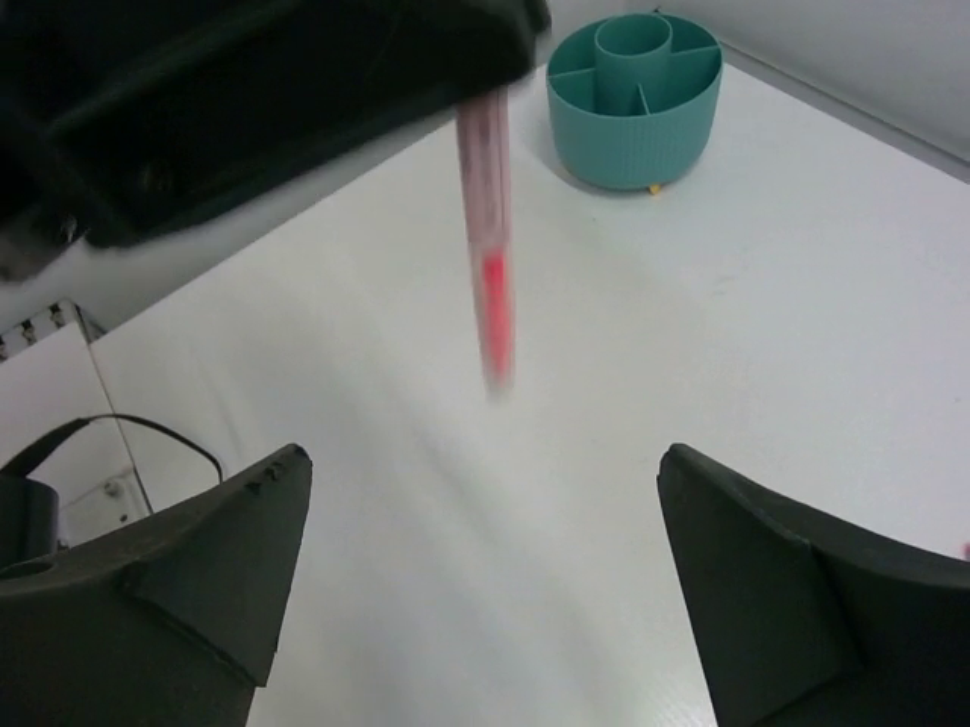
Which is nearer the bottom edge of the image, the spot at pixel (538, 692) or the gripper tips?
The spot at pixel (538, 692) is closer to the bottom edge than the gripper tips.
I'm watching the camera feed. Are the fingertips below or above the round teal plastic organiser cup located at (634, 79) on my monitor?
The fingertips appear below the round teal plastic organiser cup located at (634, 79) in the image.
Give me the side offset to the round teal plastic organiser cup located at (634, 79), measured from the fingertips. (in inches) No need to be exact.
Looks like 5 in right.
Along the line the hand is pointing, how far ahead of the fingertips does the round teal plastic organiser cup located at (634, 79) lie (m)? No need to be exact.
Something like 0.41 m.
